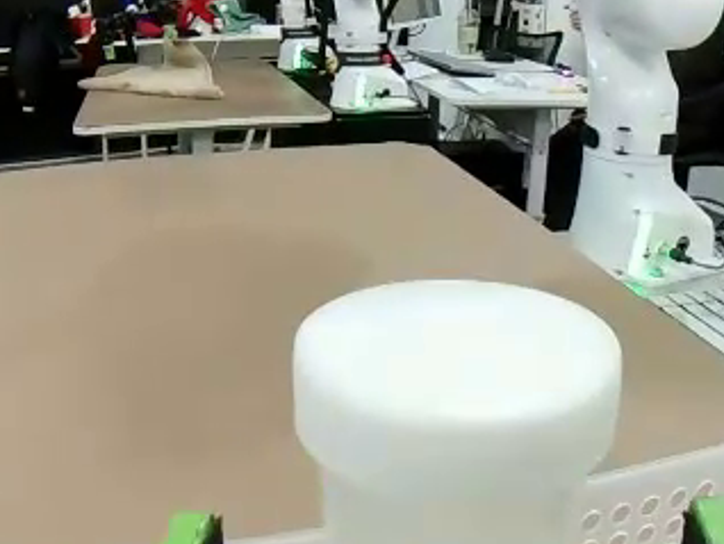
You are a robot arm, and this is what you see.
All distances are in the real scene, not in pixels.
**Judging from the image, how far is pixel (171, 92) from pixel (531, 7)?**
approx. 3.42 meters

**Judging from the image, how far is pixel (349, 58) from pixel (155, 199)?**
approx. 1.27 meters

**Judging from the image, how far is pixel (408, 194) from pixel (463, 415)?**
approx. 0.75 meters

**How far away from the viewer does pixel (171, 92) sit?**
approx. 2.13 meters

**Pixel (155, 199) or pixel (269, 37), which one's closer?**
pixel (155, 199)

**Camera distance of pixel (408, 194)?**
approx. 0.85 meters

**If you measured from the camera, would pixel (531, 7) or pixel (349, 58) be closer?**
pixel (349, 58)

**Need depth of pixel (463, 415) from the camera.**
approx. 0.10 meters

